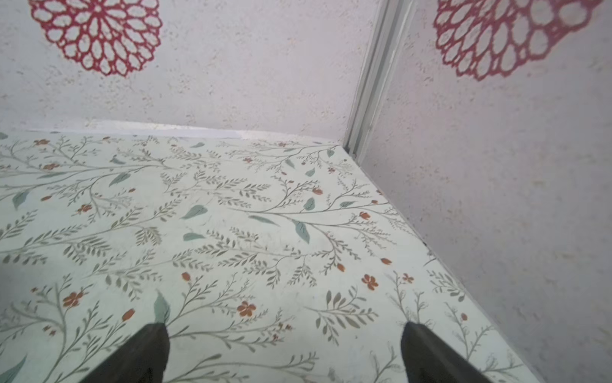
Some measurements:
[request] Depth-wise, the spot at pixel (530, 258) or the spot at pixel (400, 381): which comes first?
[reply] The spot at pixel (400, 381).
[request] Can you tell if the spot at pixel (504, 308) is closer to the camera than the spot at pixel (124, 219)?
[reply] No.
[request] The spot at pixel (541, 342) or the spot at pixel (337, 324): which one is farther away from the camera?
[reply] The spot at pixel (541, 342).
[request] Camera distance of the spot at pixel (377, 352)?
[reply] Around 212 millimetres.
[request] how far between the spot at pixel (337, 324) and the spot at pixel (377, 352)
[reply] Around 36 millimetres.
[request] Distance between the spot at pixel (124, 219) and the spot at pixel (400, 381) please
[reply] Around 299 millimetres.
